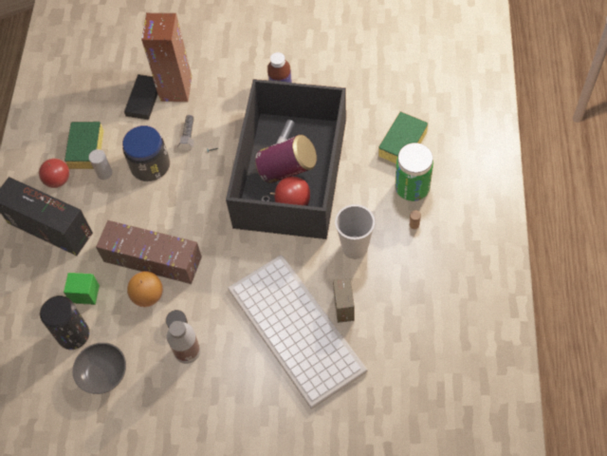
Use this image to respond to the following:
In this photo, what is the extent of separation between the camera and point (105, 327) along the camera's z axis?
183.9 centimetres

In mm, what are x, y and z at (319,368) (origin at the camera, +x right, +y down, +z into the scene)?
(30, 266, 1758)

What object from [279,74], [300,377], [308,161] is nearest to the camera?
[300,377]

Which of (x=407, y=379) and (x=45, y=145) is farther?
(x=45, y=145)

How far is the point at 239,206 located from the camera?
1.841 metres

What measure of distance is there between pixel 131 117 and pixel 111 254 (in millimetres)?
374

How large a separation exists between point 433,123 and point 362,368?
1.941 feet

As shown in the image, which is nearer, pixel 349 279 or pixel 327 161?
pixel 349 279

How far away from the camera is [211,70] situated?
6.995ft

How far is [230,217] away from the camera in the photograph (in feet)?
6.188

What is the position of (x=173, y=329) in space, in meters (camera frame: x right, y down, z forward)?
(-0.241, 0.186, 1.705)

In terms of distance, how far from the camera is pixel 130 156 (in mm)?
1919

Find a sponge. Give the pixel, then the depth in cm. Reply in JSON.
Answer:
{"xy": [402, 135], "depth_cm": 197.7}

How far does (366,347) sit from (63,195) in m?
0.736

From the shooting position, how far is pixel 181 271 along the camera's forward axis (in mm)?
1827

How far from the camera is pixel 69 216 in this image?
1.847m

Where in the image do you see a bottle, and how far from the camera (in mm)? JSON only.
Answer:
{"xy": [183, 342], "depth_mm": 1717}

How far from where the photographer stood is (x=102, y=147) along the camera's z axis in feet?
6.710

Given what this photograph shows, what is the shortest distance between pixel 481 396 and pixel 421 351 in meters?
0.140
